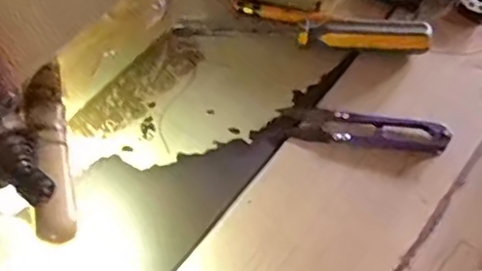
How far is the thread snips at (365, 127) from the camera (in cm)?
36.4
